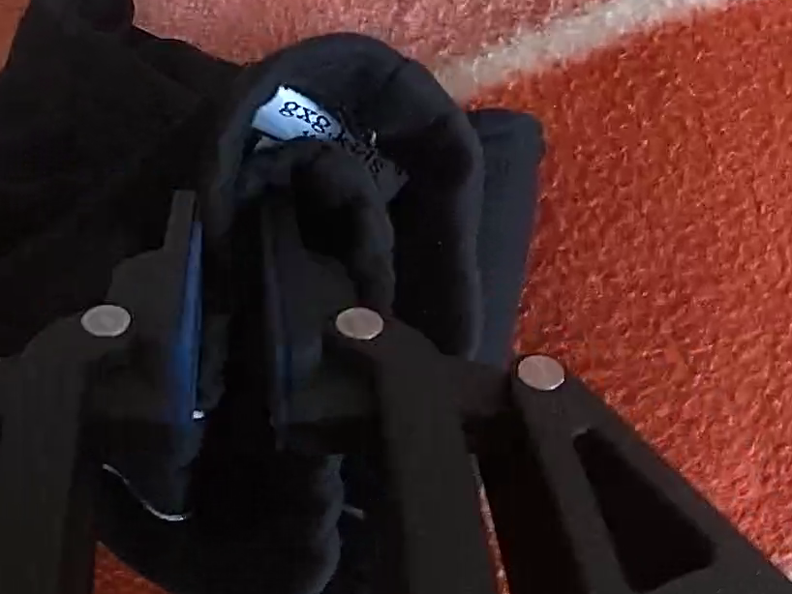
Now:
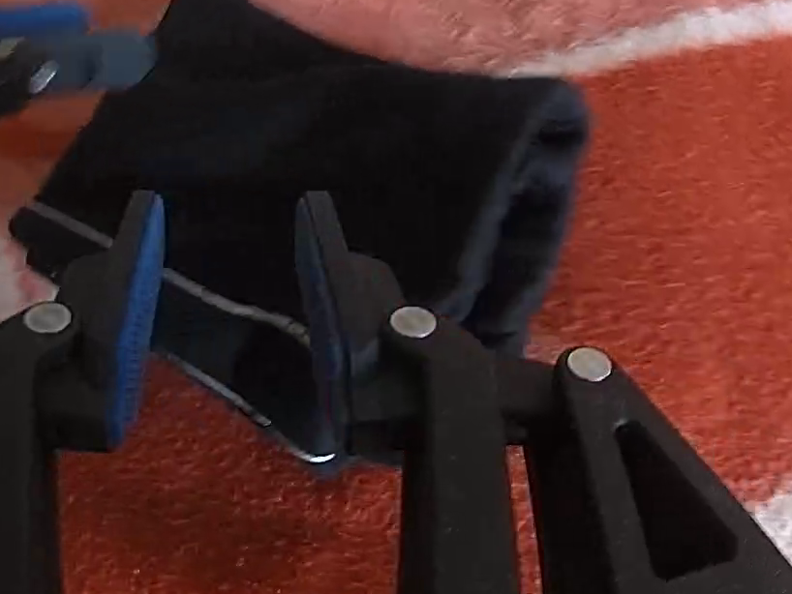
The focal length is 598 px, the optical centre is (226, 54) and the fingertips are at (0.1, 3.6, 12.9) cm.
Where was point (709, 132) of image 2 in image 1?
[738, 132]
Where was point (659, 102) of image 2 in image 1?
[673, 93]
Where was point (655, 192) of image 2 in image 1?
[676, 228]
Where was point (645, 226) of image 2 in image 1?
[662, 276]
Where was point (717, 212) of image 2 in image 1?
[755, 247]
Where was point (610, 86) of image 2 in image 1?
[604, 76]
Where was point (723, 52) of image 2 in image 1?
[745, 11]
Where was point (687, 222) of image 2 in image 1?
[718, 266]
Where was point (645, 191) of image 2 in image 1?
[662, 228]
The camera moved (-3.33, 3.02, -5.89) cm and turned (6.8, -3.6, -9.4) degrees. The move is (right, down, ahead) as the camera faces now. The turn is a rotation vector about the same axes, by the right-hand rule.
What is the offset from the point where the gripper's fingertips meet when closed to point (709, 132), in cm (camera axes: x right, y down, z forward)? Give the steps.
Match in image 1: (738, 132)
Lens distortion: too large to triangulate
Estimated depth ≈ 16.6 cm
Right of the camera ≈ 17.9 cm
Down from the camera ≈ 2.9 cm
Offset = (right, down, depth) - fingertips = (17.9, 2.9, 16.6) - (0.1, 3.6, 12.9) = (17.8, -0.7, 3.7) cm
Between the fingers? no
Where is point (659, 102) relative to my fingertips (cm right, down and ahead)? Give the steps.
Match in image 1: (673, 93)
Lens distortion: too large to triangulate
Estimated depth ≈ 18.4 cm
Right of the camera ≈ 16.6 cm
Down from the camera ≈ 1.8 cm
Offset = (right, down, depth) - fingertips = (16.6, 1.8, 18.4) - (0.1, 3.6, 12.9) = (16.5, -1.8, 5.5) cm
Between the fingers? no
